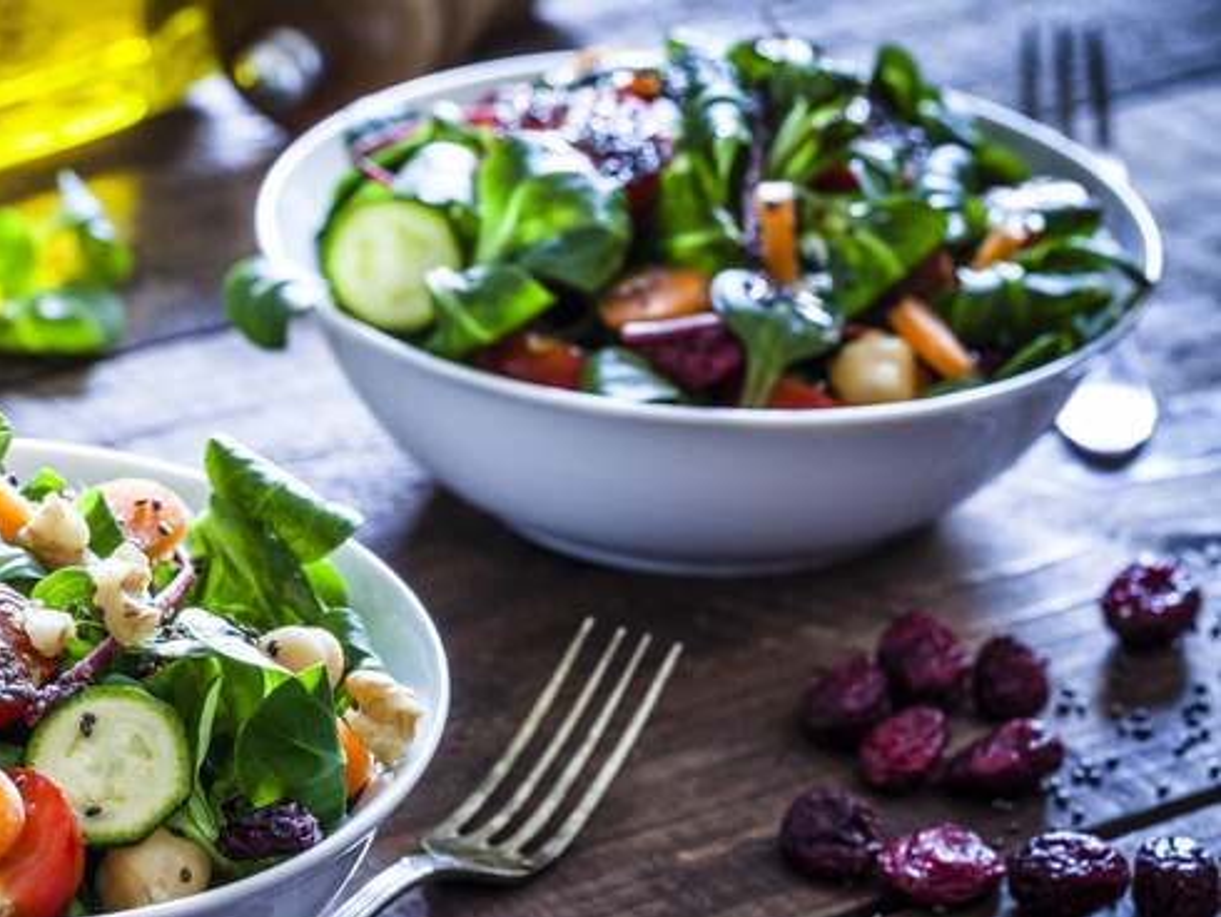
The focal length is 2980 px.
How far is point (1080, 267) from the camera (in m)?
0.623
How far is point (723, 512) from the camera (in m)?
0.592
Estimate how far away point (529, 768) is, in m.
0.564
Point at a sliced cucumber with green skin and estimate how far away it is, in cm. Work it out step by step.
Location: (115, 761)
Edge pixels: (66, 701), (160, 823)
Apparent size = √((160 - 66)² + (823 - 701)²) = 154 px
True size ≈ 2.4 cm
Depth = focal length · true size / apparent size = 2980 · 2.4 / 154 = 46.4 cm
